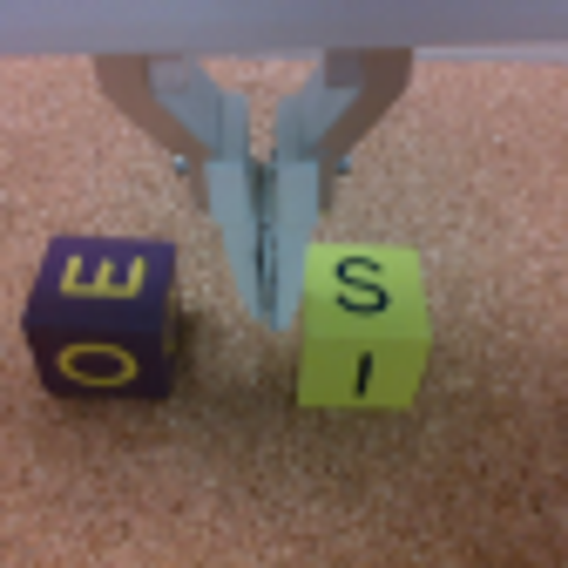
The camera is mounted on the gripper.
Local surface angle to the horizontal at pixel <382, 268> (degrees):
1 degree
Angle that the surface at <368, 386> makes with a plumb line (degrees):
1 degree
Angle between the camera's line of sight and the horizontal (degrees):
47 degrees
